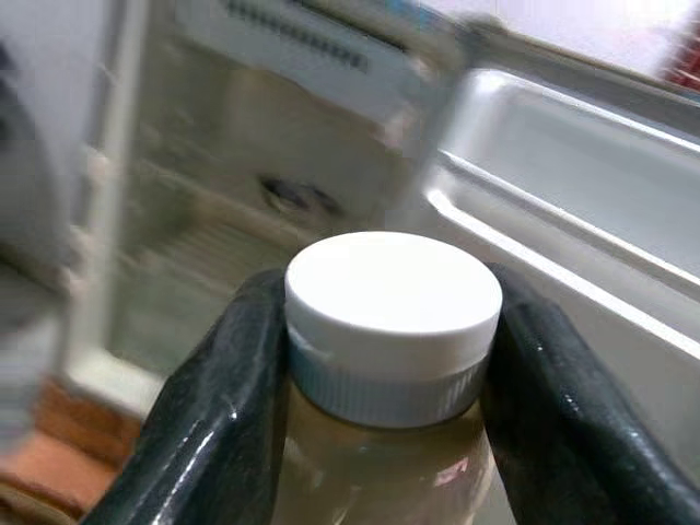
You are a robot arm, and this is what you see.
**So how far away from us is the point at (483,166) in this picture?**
42.7 cm or so.

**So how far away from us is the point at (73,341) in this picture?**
74.2 cm or so.

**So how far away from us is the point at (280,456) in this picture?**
7.1 cm or so.

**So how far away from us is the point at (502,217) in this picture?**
37.8 cm or so.

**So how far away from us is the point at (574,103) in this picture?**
38.2 cm or so.

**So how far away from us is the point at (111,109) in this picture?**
57.9 cm or so.

